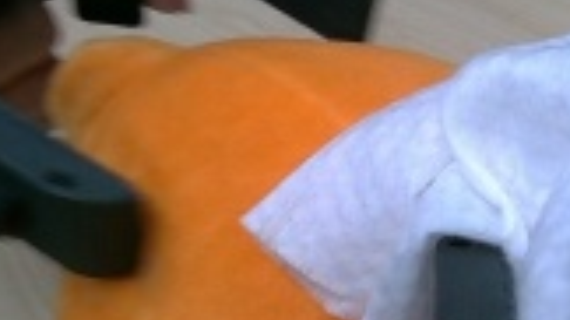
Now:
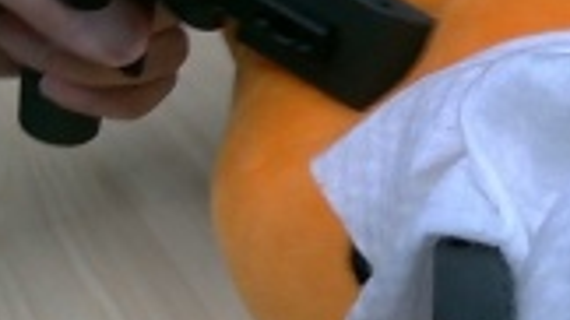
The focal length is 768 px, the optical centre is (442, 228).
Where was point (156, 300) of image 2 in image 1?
out of view
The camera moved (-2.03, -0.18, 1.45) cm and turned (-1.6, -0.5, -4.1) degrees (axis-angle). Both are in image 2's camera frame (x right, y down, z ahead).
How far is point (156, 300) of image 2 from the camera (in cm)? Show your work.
In image 1: out of view, so can't triangulate
Estimated depth ≈ 24.2 cm
